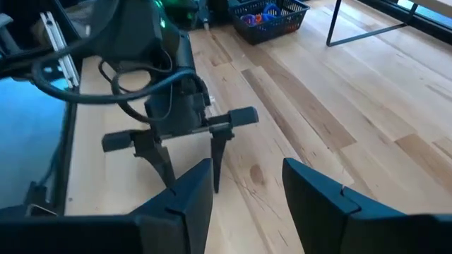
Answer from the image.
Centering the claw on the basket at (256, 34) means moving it 4.4 cm right and 7.0 cm up.
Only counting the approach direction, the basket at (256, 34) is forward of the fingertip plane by 43.5 cm.
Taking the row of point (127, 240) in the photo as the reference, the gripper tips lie above it.
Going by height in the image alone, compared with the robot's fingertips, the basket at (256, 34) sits higher.
